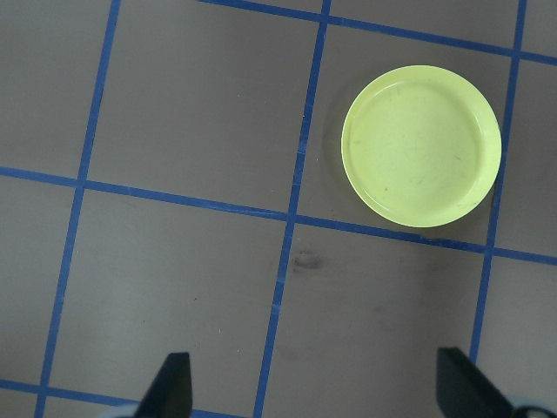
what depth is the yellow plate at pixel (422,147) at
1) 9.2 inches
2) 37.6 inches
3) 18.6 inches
3)
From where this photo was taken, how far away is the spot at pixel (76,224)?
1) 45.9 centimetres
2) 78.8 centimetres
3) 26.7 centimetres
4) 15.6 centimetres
1)
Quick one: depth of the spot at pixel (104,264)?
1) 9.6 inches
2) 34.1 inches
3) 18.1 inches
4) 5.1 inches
3)
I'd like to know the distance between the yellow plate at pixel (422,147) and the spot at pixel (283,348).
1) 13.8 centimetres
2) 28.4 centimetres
2)
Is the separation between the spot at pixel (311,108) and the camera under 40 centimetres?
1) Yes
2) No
2)
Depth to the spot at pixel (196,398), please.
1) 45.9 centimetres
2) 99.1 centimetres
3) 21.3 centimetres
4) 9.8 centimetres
1)
